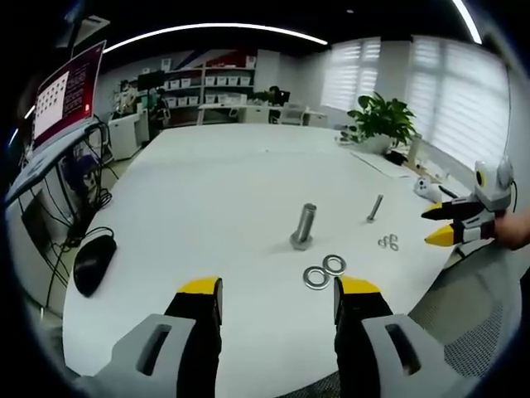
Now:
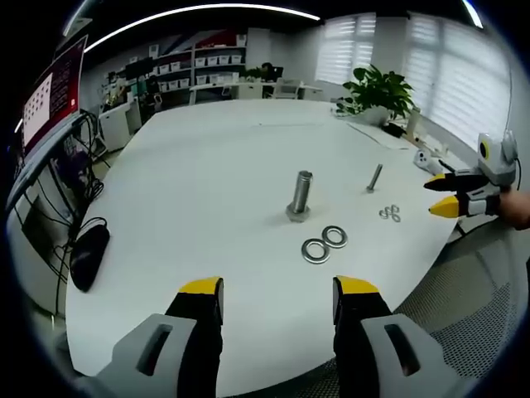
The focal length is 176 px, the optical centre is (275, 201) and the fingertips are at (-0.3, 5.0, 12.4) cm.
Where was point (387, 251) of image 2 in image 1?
[383, 278]
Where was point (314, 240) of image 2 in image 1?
[315, 267]
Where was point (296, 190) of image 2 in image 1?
[300, 220]
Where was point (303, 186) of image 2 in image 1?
[307, 217]
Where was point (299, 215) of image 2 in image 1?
[302, 244]
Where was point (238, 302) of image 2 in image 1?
[240, 319]
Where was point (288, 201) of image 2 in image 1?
[292, 230]
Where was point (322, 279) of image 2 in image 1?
[321, 304]
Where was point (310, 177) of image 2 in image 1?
[315, 209]
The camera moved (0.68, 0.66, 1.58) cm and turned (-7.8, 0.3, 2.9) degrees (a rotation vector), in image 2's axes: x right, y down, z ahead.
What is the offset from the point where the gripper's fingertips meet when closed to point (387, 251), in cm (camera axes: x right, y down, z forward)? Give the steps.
Match in image 1: (383, 278)
Lens distortion: too large to triangulate
Depth: about 20.5 cm
Right of the camera: about 15.9 cm
Down from the camera: about 7.1 cm
From the fingertips = (right, down, depth) - fingertips = (15.9, 7.1, 20.5) - (-0.3, 5.0, 12.4) = (16.2, 2.1, 8.1) cm
Would the fingertips close on that exact spot? no
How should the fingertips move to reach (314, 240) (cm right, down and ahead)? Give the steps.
Match in image 1: (315, 267)
Lens distortion: small
Without the rotation = (315, 267) rotated by (7.8, -0.3, -2.9) degrees = (315, 239)
Disparity in x = 315 - 314 = 1 px, too small to triangulate
Depth: about 21.7 cm
Right of the camera: about 5.0 cm
Down from the camera: about 4.9 cm
From the fingertips = (right, down, depth) - fingertips = (5.0, 4.9, 21.7) - (-0.3, 5.0, 12.4) = (5.3, -0.1, 9.3) cm
Would the fingertips close on that exact spot? no
